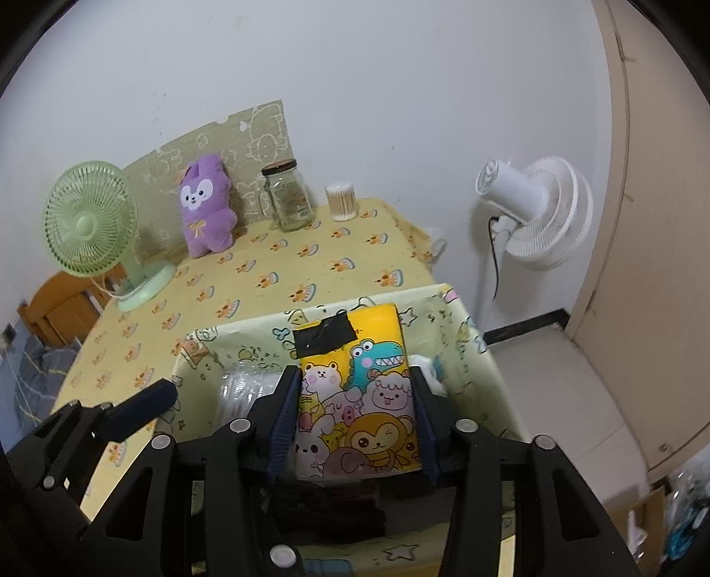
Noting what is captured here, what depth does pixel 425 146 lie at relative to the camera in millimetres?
554

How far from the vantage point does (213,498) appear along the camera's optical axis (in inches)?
1.83

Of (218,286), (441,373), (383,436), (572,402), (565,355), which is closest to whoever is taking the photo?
(383,436)

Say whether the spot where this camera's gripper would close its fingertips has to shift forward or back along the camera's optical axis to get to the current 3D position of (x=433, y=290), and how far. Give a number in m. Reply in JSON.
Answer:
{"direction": "forward", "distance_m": 0.045}

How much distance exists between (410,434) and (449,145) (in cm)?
67.1

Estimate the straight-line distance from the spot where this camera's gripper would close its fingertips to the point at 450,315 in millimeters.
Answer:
75

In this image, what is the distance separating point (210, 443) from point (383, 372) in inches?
2.66

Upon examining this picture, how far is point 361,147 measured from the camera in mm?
545

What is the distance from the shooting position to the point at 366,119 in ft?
1.652

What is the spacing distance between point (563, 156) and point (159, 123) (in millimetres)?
1113

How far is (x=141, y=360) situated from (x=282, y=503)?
1.108 ft

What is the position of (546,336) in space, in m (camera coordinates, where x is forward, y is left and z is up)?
(1.052, -0.918, -0.152)

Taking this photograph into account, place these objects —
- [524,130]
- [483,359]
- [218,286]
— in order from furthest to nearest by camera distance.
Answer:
[524,130]
[218,286]
[483,359]

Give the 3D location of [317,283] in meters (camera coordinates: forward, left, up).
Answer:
(0.372, 0.049, 0.028)

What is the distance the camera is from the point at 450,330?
16.3cm

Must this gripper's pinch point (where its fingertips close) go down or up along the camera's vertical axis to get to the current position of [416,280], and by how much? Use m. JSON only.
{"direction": "up", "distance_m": 0.067}

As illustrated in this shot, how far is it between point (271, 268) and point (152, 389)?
0.332 meters

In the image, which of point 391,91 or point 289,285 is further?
point 391,91

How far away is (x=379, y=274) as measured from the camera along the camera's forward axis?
0.365 m

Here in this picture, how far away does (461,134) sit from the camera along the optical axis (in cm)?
53.6

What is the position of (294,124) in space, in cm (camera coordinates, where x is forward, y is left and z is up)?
(49.2, 12.6, 39.1)

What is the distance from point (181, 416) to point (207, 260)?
18.01 inches

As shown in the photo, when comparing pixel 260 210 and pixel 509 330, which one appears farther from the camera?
pixel 509 330

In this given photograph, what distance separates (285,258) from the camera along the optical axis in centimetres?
44.7

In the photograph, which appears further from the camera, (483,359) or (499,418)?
(483,359)

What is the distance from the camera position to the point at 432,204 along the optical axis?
0.651m

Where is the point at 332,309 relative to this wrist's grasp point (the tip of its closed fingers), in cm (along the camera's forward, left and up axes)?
(4.7, 1.4, 3.3)
